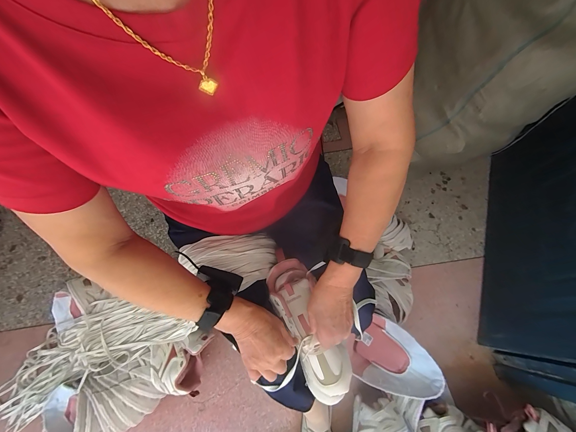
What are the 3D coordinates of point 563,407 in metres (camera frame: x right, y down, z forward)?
(0.689, 0.480, 0.613)

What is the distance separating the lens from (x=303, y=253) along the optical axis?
47.0 centimetres

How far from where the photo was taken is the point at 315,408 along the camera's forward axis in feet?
2.193

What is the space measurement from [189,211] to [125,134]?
19.0 centimetres

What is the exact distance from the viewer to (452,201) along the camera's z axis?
95.7 centimetres

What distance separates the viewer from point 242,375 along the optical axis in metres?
0.779

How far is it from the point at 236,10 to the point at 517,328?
935 millimetres

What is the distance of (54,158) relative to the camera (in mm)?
193

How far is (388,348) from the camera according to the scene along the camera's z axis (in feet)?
1.988

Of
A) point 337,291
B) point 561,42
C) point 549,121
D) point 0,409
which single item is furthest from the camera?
point 549,121

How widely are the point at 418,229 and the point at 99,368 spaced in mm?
1139

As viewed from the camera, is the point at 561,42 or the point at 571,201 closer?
the point at 561,42

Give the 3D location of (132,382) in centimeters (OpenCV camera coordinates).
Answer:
(-42.3, 45.5, 66.7)

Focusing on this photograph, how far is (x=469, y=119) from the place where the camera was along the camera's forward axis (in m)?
0.684

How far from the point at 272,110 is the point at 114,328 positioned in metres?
0.822

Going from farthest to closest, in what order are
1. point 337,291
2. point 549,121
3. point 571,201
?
point 549,121
point 571,201
point 337,291

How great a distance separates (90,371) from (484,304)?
1.221m

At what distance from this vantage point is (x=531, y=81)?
1.948 feet

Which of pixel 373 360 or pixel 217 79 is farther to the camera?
pixel 373 360

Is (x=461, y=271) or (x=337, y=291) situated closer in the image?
(x=337, y=291)

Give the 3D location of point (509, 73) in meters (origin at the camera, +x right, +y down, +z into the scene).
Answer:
(0.549, -0.353, 0.606)

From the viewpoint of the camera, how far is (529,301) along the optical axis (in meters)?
0.668

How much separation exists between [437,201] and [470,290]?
1.110ft
